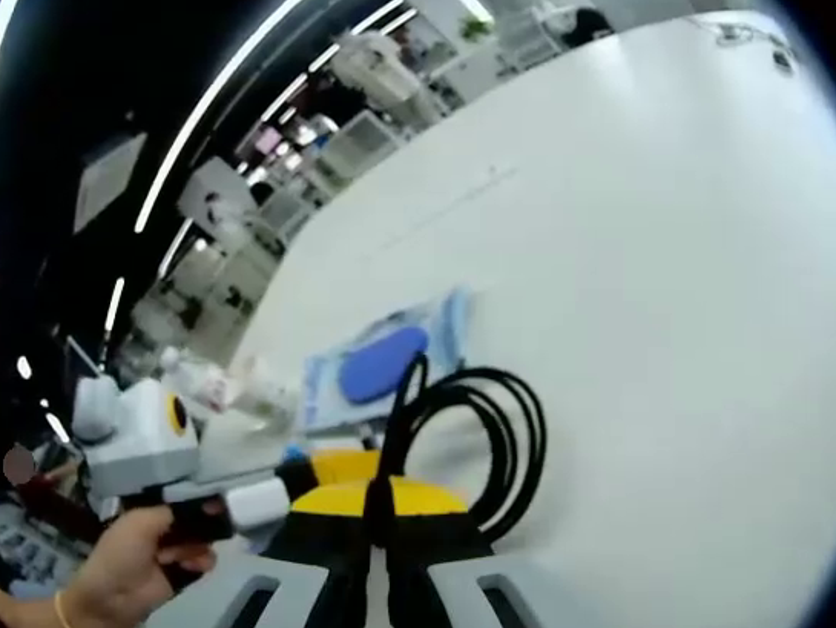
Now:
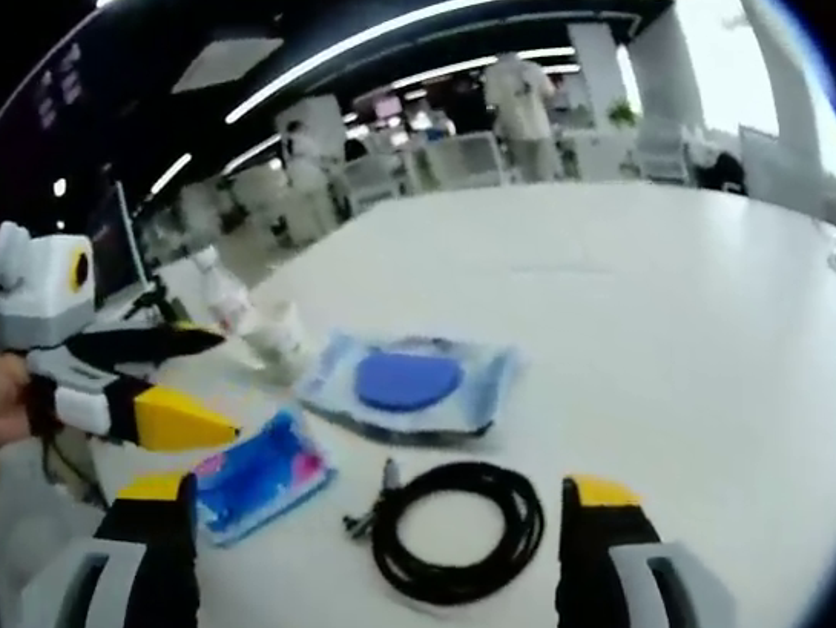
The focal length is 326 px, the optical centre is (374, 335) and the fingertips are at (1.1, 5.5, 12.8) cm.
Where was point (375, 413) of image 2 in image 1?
[368, 407]
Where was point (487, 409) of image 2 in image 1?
[454, 349]
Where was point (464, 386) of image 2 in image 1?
[430, 341]
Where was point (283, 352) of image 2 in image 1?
[271, 402]
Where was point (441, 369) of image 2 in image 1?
[405, 338]
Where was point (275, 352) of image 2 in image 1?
[265, 405]
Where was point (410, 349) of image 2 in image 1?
[373, 337]
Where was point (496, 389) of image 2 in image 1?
[454, 328]
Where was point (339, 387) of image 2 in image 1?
[330, 403]
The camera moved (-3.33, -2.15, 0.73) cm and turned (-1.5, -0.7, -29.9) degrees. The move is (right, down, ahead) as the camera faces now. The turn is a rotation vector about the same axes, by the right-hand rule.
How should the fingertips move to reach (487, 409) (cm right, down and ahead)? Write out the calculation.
Match in image 1: (454, 349)
Lens distortion: too large to triangulate
Depth ≈ 23.0 cm
Right of the camera ≈ 8.5 cm
Down from the camera ≈ 5.5 cm
From the fingertips = (right, down, depth) − fingertips = (8.5, 5.5, 23.0) − (1.1, 5.5, 12.8) = (7.4, 0.0, 10.2) cm
If I closed now, would that point be between the fingertips? no
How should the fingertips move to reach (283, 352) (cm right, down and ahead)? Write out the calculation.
Match in image 1: (271, 402)
Lens distortion: too large to triangulate
Depth ≈ 36.1 cm
Right of the camera ≈ -10.4 cm
Down from the camera ≈ 1.9 cm
From the fingertips = (right, down, depth) − fingertips = (-10.4, 1.9, 36.1) − (1.1, 5.5, 12.8) = (-11.5, -3.6, 23.3) cm
If I closed now, would that point be between the fingertips? no
